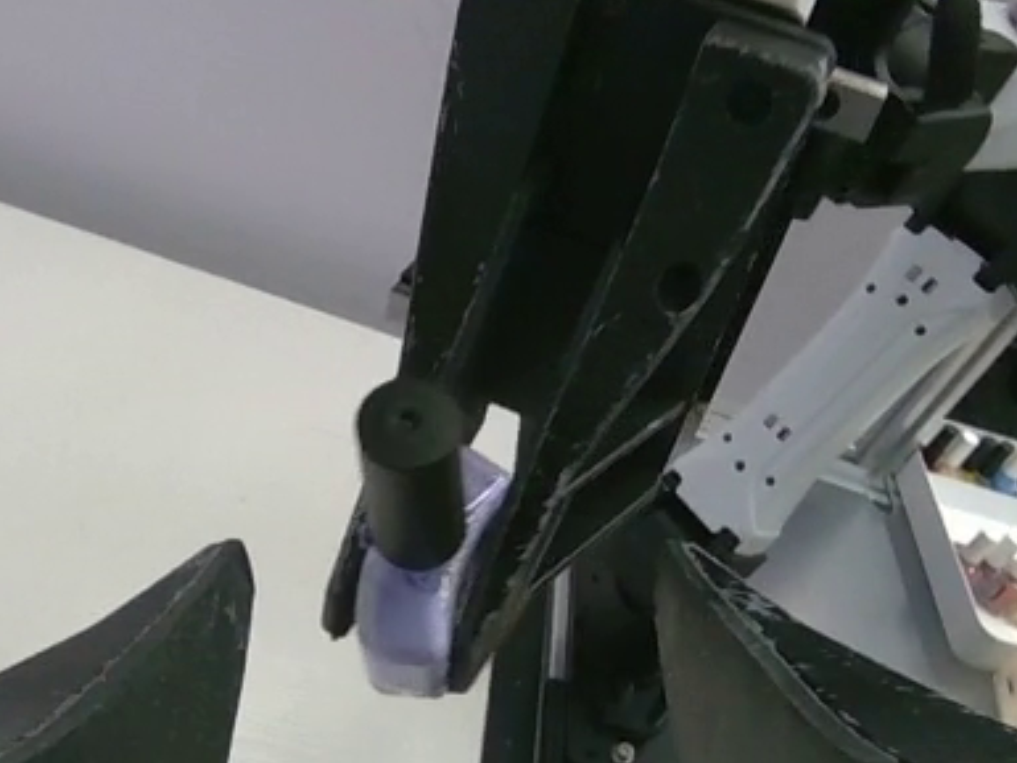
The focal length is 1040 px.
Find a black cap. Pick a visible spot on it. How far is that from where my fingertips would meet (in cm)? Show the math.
Where the fingertips would meet: at (450, 566), depth: about 14.9 cm
Black cap: at (408, 418), depth: about 14.3 cm
Ahead = object depth - fingertip depth = 14.3 - 14.9 = -0.6 cm
Right of the fingertips: about -0.6 cm
Down from the fingertips: about -2.1 cm
Straight-line distance = sqrt(ahead^2 + right^2 + down^2) = sqrt((-0.6)^2 + (-0.6)^2 + (-2.1)^2) = 2.3 cm
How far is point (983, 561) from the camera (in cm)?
81.3
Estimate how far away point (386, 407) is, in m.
0.142
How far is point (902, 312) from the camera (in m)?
0.528
